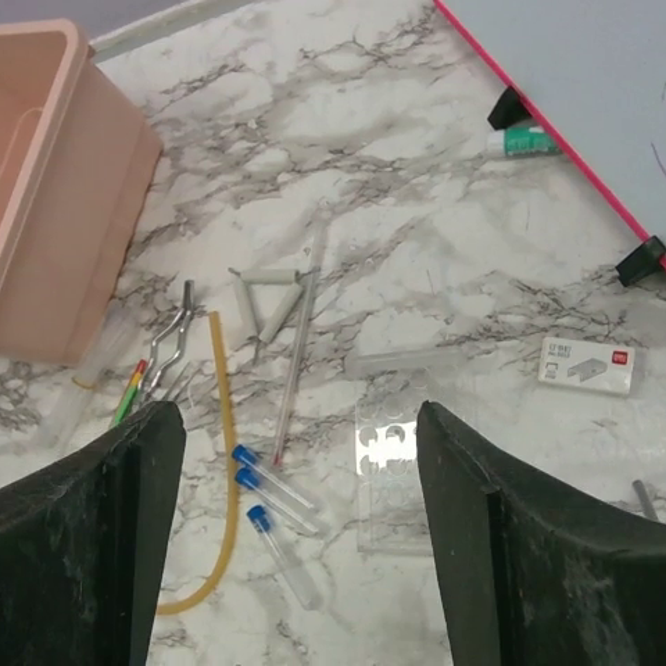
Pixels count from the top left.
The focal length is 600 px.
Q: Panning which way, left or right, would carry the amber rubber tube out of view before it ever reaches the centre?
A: Right.
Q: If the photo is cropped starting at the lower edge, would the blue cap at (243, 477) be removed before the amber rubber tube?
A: No.
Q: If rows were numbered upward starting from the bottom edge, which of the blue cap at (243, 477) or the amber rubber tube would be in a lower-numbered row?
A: The amber rubber tube.
